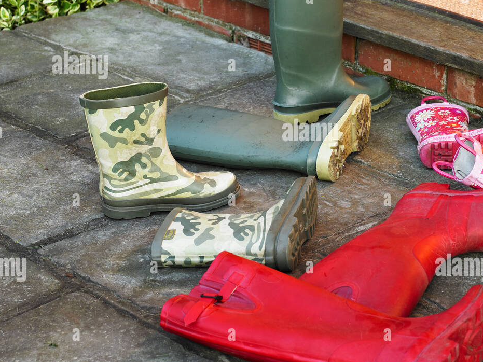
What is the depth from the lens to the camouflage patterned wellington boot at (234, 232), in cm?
201.0
